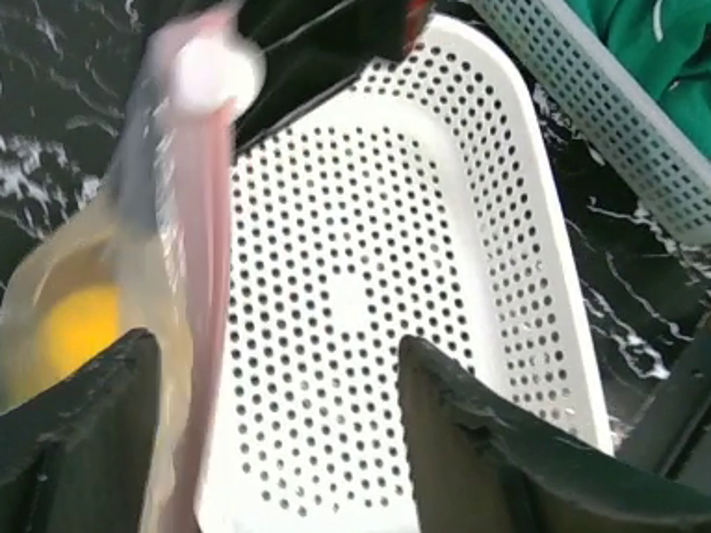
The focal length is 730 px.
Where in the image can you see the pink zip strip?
(193, 285)

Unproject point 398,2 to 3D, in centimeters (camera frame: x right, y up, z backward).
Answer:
(1.0, 6.6, -18.0)

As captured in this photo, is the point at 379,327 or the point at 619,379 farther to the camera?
the point at 619,379

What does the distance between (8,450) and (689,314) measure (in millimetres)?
574

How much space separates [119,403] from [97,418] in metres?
0.012

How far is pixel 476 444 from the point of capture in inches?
3.60

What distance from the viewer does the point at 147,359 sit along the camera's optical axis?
0.132 metres

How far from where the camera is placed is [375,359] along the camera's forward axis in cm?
49.2

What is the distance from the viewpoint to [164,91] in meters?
0.149

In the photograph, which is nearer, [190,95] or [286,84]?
[190,95]

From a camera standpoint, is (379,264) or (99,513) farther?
(379,264)

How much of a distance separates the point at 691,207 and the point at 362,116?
9.58 inches

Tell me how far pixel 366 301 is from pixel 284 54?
33.2 cm

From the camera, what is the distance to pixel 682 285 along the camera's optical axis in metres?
0.581

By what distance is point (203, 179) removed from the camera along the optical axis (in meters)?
0.157

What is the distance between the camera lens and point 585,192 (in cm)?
58.5

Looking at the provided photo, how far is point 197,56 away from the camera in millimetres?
147

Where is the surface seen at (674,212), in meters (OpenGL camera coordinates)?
(0.235, 0.040, -0.556)
